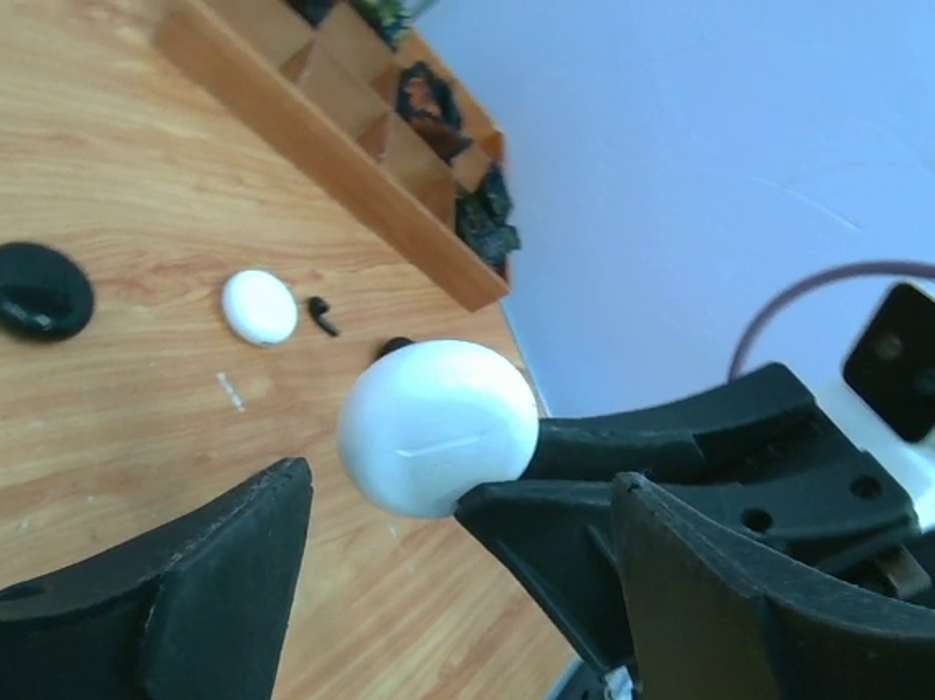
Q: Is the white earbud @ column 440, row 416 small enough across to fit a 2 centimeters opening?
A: Nope
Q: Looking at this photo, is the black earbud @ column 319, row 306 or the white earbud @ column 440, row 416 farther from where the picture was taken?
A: The black earbud is the farther one.
